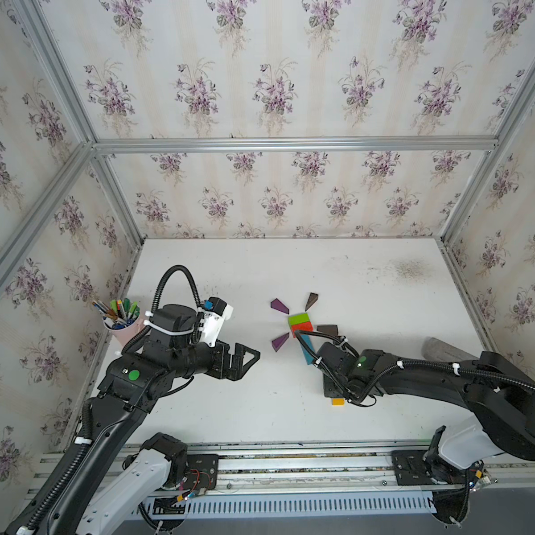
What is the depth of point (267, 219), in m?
1.206
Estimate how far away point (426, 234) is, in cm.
127.3
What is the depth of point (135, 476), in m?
0.567
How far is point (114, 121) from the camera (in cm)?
91.9
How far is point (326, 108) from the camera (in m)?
0.919
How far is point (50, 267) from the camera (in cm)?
77.2
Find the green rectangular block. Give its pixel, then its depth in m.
(298, 318), 0.999 m
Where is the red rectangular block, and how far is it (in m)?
(294, 319), 1.005 m
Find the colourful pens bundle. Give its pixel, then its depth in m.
(118, 314), 0.902 m
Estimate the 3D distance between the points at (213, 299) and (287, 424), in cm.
40.3
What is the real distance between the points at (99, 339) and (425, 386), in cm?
93.7
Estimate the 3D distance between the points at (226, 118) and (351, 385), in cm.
78.3
